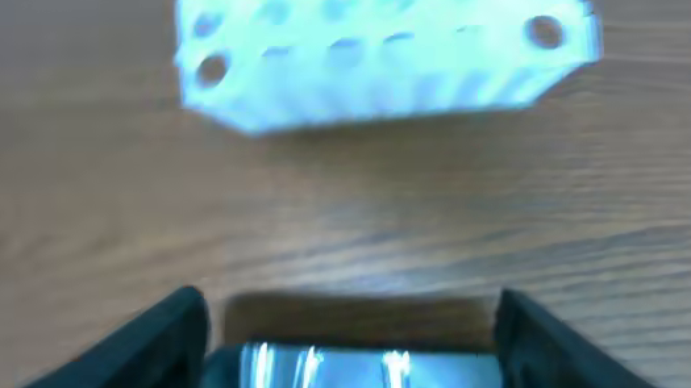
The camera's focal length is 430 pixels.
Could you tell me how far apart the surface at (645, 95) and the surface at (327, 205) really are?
About 0.207 metres.

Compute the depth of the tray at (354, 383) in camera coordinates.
0.268 metres, roughly.

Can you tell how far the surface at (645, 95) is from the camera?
About 0.258 metres from the camera.

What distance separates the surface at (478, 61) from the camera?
The camera is 0.185 metres from the surface at (478, 61).

